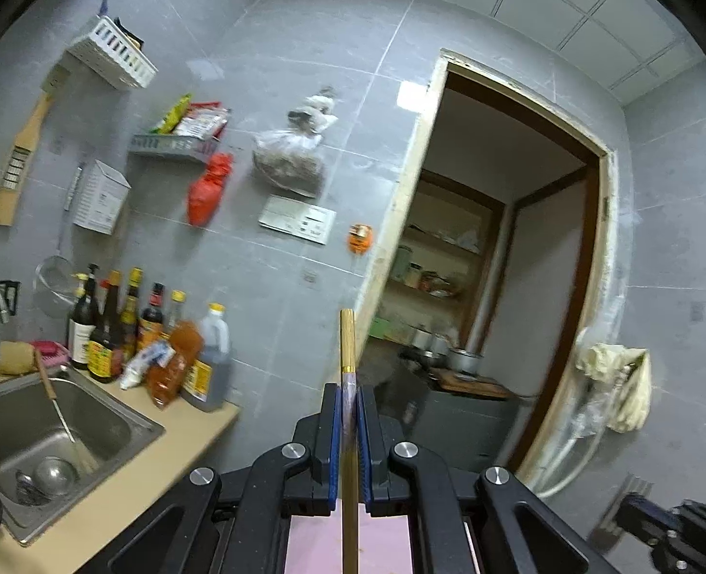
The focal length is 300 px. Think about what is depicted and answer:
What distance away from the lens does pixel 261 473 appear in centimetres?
6.4

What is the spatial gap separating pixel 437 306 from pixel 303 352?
156.6 centimetres

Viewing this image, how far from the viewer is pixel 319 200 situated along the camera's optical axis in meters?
0.708

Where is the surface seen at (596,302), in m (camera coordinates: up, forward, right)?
(-0.027, 0.723, 0.791)

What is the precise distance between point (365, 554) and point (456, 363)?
1.179m

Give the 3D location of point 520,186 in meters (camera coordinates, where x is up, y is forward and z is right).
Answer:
(0.737, 1.770, 1.170)

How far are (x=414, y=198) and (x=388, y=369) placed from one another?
1.255 m

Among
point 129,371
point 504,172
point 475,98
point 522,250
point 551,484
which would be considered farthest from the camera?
point 504,172

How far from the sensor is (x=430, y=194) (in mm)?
2093

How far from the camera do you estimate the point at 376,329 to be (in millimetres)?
1866

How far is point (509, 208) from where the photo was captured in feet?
6.281

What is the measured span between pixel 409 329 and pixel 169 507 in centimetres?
202.5

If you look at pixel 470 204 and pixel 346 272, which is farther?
pixel 470 204

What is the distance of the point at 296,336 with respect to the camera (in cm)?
70.4

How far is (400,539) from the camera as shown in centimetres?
37.1

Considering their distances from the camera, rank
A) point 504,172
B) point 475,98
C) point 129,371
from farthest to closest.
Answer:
point 504,172 > point 475,98 > point 129,371

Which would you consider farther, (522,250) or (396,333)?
(396,333)

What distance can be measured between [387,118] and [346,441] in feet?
2.675

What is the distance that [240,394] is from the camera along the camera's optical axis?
697 millimetres

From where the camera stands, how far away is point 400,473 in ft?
0.229

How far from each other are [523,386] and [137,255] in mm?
1617

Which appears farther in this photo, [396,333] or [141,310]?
[396,333]

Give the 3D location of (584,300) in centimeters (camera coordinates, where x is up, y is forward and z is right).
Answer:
(-2.3, 77.1, 77.4)
